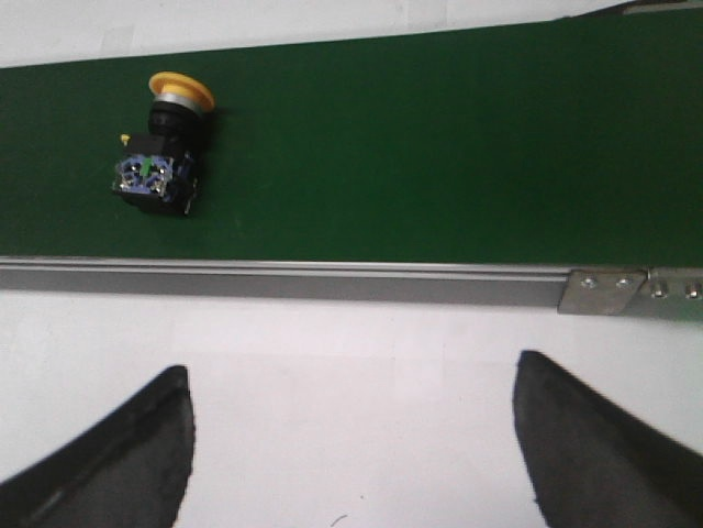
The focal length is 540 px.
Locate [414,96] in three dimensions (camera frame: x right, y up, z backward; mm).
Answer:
(35, 92, -318)

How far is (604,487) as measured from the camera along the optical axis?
0.264 feet

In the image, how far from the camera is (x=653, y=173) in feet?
0.896

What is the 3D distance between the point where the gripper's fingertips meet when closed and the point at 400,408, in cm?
22.0

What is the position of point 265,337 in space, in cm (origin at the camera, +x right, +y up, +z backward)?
(-6.1, -5.7, -36.1)

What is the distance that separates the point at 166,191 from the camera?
0.305 m

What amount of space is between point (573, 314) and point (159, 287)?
28.0cm

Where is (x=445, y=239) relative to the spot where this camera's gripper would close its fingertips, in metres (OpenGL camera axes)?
(0.047, 0.039, -0.166)

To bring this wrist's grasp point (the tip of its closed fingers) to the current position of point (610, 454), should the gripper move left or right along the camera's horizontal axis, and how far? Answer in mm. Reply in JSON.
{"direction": "right", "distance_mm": 36}

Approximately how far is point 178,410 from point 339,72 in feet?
0.895

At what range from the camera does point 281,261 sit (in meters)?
0.300

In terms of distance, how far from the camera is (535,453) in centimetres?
10.6

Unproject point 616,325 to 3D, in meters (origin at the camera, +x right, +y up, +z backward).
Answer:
(0.153, -0.042, -0.317)

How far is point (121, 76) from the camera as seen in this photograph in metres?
0.373

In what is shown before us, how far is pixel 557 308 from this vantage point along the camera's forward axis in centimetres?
32.2

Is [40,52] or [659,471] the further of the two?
[40,52]

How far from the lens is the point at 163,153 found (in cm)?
31.1

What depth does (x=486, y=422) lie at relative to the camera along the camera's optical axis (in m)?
0.314

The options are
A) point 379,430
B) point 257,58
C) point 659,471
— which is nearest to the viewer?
point 659,471

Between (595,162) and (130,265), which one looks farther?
(130,265)

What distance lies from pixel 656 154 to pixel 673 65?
0.184ft

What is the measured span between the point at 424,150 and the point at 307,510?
220 millimetres

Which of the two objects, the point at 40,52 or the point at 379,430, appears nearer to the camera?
the point at 379,430

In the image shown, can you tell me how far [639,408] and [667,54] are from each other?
194 mm

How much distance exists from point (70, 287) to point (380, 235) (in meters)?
0.257

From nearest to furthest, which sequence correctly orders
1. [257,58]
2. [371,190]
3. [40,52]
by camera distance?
[371,190], [257,58], [40,52]

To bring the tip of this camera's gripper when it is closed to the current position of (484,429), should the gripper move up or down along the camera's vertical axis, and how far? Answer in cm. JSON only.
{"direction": "down", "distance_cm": 7.0}
